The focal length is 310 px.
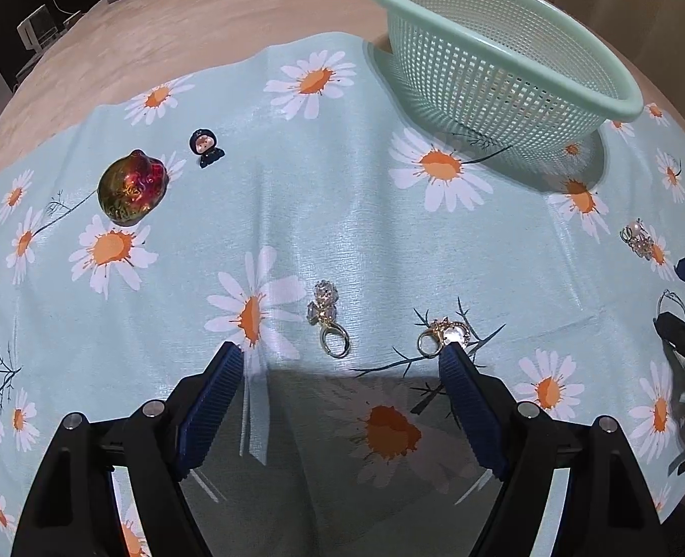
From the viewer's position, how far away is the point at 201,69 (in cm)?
18.9

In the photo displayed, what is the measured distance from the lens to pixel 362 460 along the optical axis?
10.0 centimetres

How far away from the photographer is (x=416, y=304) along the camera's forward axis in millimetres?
127

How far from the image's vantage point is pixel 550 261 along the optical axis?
137 mm

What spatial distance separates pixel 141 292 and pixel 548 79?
8.36 inches

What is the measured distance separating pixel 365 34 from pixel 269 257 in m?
0.231

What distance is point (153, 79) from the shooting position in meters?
0.194

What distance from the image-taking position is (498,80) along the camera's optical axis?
11.2 cm

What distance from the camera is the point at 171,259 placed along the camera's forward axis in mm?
135

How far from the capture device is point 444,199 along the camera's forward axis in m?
0.146

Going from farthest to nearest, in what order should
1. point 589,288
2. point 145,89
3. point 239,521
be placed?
1. point 145,89
2. point 589,288
3. point 239,521

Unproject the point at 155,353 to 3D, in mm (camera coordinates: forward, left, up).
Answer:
(116, 82, -34)

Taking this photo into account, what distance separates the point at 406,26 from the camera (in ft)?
0.403

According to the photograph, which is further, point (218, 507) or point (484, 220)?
point (484, 220)

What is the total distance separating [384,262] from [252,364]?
0.069m

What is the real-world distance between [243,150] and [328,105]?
5.4 centimetres

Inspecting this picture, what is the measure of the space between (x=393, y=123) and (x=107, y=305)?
0.184 metres

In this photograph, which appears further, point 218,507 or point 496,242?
point 496,242

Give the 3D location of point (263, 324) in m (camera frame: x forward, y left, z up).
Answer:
(0.112, 0.029, -0.017)

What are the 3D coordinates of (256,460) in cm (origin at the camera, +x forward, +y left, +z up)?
(9.9, 3.2, -6.9)

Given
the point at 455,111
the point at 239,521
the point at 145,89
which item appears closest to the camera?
the point at 239,521

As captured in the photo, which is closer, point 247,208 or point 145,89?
point 247,208

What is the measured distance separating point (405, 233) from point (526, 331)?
7.4 centimetres
